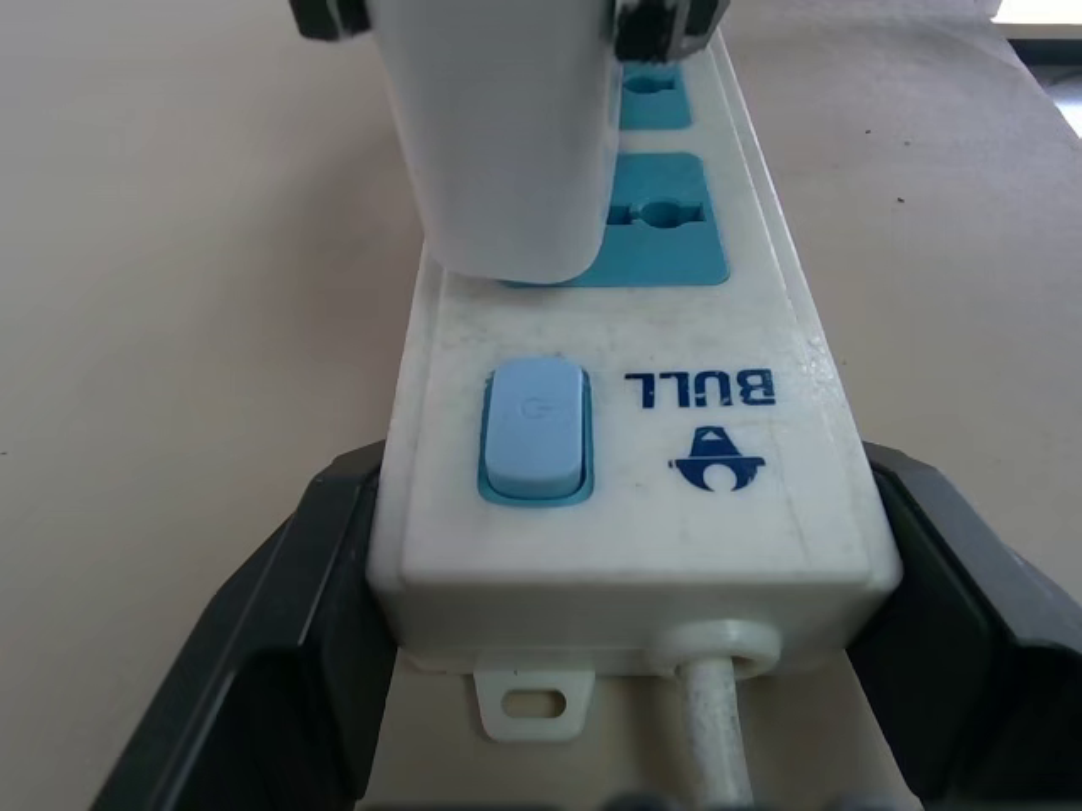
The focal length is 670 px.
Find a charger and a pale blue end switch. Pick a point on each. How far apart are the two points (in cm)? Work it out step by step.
Charger: pixel (499, 137), depth ≈ 7.0 cm
Pale blue end switch: pixel (536, 431), depth ≈ 7.6 cm
Gap across the image ≈ 3.1 cm
Depth gap = 7.6 - 7.0 = 0.6 cm
Straight-line distance = √(gap across the image² + depth gap²) = √(3.1² + 0.6²) = 3.2 cm
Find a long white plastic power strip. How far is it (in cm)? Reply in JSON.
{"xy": [677, 490], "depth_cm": 7.5}
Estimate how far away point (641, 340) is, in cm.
8.9
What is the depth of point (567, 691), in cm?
8.8
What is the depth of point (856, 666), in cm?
8.0
